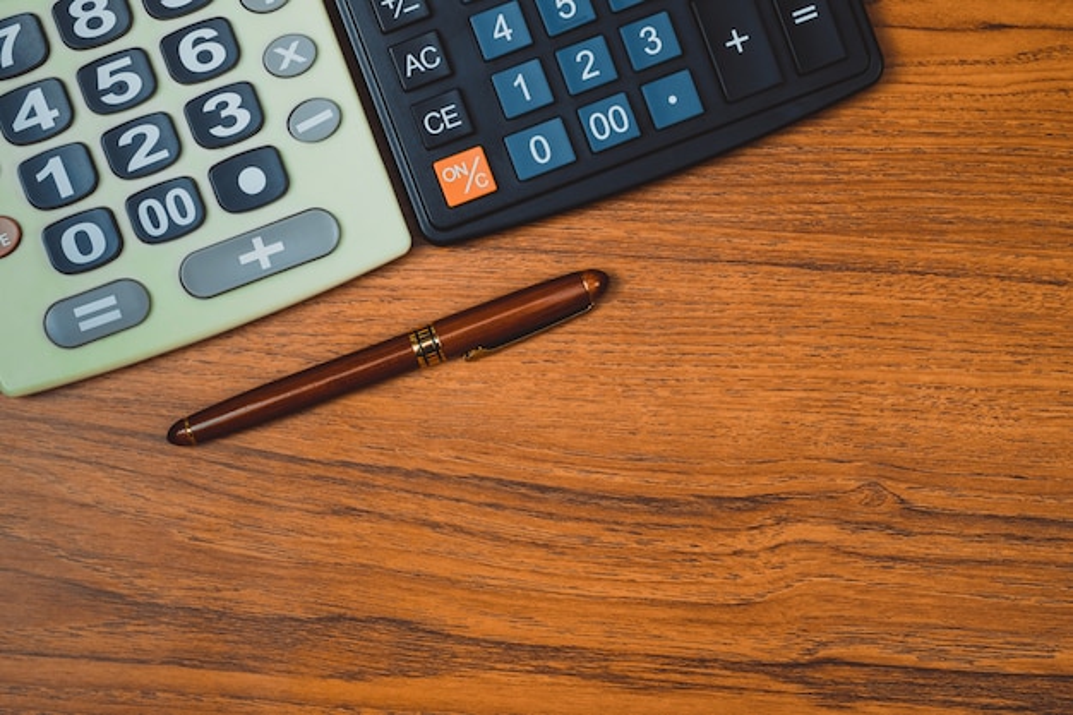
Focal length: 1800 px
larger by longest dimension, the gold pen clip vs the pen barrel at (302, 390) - the pen barrel
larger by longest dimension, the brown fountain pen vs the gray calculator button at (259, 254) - the brown fountain pen
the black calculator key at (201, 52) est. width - 20 millimetres
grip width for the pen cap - 13 millimetres
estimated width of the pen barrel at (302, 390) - 10 millimetres
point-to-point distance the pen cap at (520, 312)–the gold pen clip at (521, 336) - 9 millimetres
